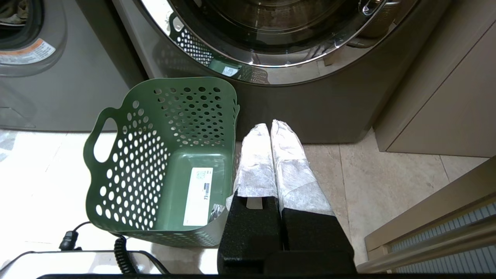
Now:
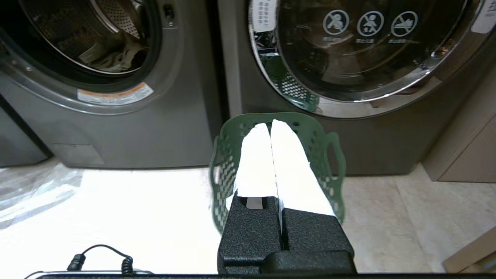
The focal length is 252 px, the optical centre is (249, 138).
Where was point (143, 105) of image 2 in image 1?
[49, 65]
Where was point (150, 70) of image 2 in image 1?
[42, 24]
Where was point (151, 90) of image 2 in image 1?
[52, 48]
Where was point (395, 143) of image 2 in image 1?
[335, 112]
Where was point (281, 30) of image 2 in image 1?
out of view
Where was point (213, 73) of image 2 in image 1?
[115, 28]
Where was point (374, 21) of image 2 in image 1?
out of view
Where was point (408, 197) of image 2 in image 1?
[349, 169]
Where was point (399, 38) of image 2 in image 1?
out of view
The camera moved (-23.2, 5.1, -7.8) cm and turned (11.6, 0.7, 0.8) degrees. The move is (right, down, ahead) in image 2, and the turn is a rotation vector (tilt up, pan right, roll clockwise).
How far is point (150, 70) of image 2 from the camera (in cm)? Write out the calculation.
Match in image 1: (42, 24)
Lens distortion: small
Without the rotation = (42, 24) rotated by (-11.6, -0.7, -0.8) degrees = (49, 83)
Disparity in x = 49 − 150 = -101 px
Pixels from centre = 49 − 249 = -200 px
Depth = (focal length × move right − pixels from centre × move ahead) ÷ disparity = (252 × (-23.2) − (-200) × (-7.8)) ÷ (-101) = (-5846.4 − 1560) ÷ (-101) = -7406.4 ÷ (-101) = 73.3 cm
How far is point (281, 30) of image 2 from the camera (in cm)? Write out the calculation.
Match in image 1: out of view, so can't triangulate
Estimated depth ≈ 56.6 cm
